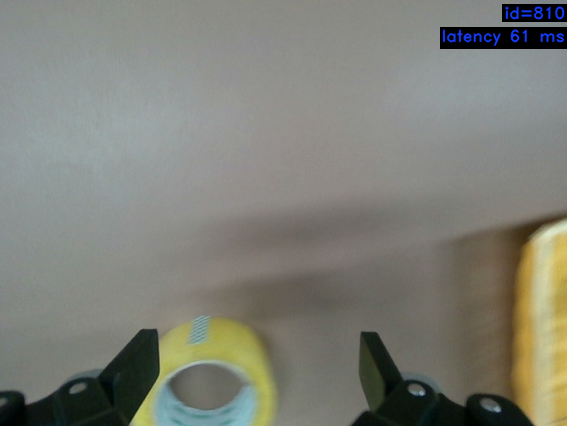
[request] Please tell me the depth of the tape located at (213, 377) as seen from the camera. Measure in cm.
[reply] 31.9
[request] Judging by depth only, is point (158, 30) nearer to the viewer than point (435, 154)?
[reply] yes
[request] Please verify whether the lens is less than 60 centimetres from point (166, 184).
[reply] yes
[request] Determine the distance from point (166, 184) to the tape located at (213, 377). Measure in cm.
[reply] 18.3
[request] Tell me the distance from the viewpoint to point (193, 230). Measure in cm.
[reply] 30.3
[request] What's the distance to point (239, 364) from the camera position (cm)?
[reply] 26.6
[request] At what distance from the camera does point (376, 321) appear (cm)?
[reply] 33.7
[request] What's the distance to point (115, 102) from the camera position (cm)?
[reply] 28.2
